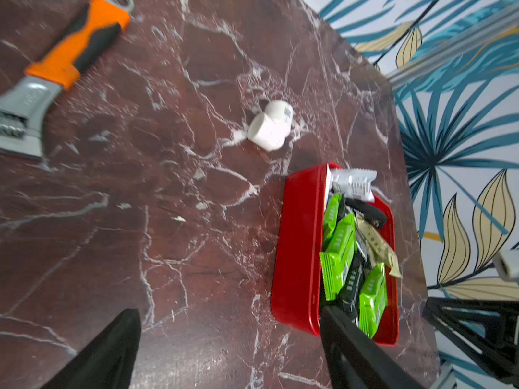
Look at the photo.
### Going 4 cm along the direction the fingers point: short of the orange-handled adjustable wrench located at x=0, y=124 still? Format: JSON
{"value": true}

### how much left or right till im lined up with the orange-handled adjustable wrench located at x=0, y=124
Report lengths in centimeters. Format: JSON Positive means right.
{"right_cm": -14.8}

